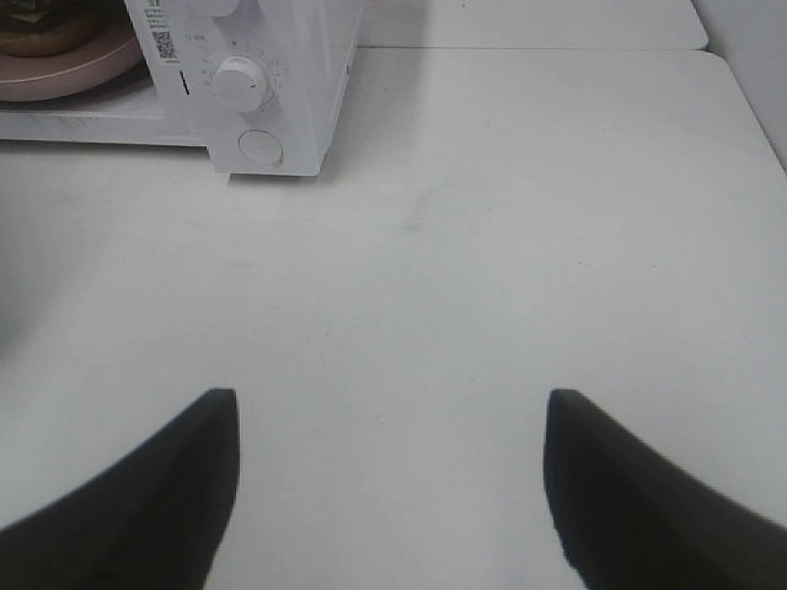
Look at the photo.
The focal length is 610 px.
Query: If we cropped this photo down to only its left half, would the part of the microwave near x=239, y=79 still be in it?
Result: Yes
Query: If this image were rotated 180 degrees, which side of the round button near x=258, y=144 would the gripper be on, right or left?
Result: Left
